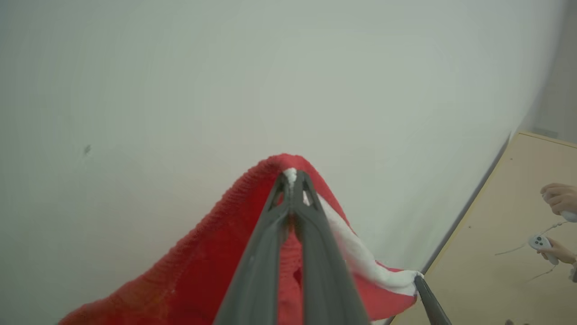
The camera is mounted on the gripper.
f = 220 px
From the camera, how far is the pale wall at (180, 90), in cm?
22.6
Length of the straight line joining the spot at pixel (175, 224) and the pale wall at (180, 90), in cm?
17.4
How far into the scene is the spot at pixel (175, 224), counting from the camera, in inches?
11.5
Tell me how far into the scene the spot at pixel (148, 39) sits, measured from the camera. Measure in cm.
20.4
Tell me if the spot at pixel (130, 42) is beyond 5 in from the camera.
Yes.
